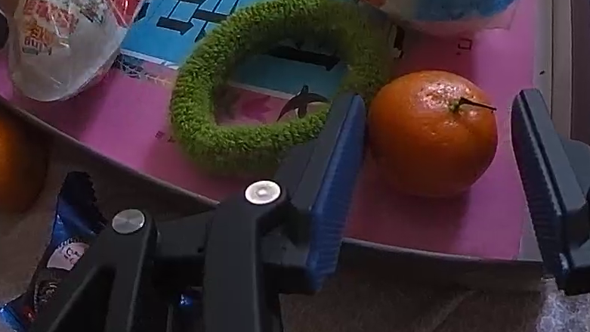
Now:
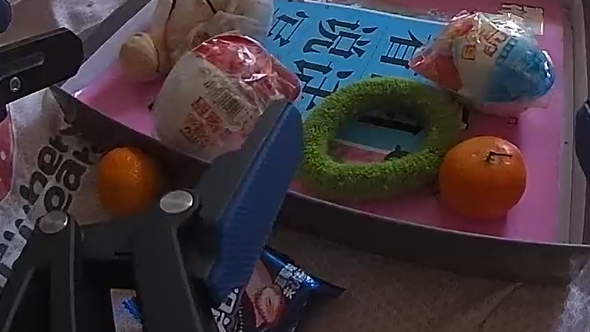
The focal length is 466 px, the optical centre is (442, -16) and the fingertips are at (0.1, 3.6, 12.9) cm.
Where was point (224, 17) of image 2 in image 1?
out of view
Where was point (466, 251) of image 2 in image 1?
[380, 264]
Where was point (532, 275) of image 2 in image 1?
[486, 285]
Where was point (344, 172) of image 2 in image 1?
[224, 142]
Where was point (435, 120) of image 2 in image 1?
[355, 52]
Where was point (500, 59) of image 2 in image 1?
out of view
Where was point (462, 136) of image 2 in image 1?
[394, 70]
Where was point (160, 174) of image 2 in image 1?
[25, 145]
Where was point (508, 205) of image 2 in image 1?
[464, 180]
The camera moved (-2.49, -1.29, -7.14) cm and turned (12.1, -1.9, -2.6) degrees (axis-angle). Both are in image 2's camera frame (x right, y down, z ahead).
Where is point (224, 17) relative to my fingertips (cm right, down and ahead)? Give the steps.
Match in image 1: out of view, so can't triangulate
Depth by eye ≈ 26.0 cm
Right of the camera ≈ -13.2 cm
Down from the camera ≈ 2.0 cm
From the fingertips = (right, down, depth) - fingertips = (-13.2, 2.0, 26.0) - (0.1, 3.6, 12.9) = (-13.3, -1.6, 13.1) cm
Between the fingers? no
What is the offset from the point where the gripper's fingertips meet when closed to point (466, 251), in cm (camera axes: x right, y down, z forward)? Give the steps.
Match in image 1: (380, 264)
Lens distortion: large, but it has little effect on this depth
Without the rotation = (380, 264) rotated by (-12.1, 1.9, 2.6) degrees = (369, 415)
Shift in y = 415 - 251 = 164 px
Pixels from centre = 415 - (-16) = 431 px
Depth = (focal length × move down - pixels from centre × move ahead) / shift = (466 × (-1.29) - 431 × (-7.14)) / 164 = (-601.14 - (-3077.34)) / 164 = 2476.2 / 164 = 15.1 cm
Right of the camera ≈ 0.9 cm
Down from the camera ≈ 9.8 cm
From the fingertips = (right, down, depth) - fingertips = (0.9, 9.8, 15.1) - (0.1, 3.6, 12.9) = (0.8, 6.2, 2.2) cm
Between the fingers? no
